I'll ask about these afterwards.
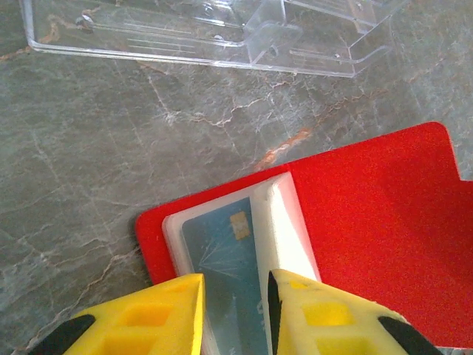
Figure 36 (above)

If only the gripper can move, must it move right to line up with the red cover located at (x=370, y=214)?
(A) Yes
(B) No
A
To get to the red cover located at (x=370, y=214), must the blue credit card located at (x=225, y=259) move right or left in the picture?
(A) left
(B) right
B
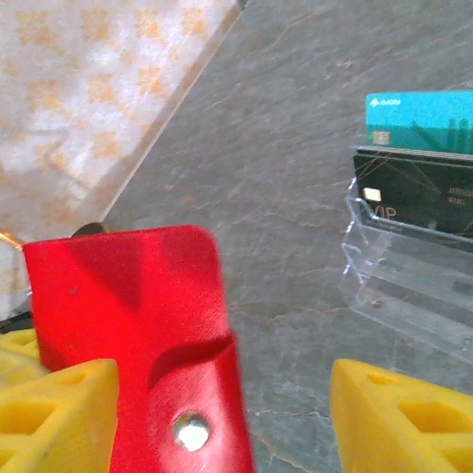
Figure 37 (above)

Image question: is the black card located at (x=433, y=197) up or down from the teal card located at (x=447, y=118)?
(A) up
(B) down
B
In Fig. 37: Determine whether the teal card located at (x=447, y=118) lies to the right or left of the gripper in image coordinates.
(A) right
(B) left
A
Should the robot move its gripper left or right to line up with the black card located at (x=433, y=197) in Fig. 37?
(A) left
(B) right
B
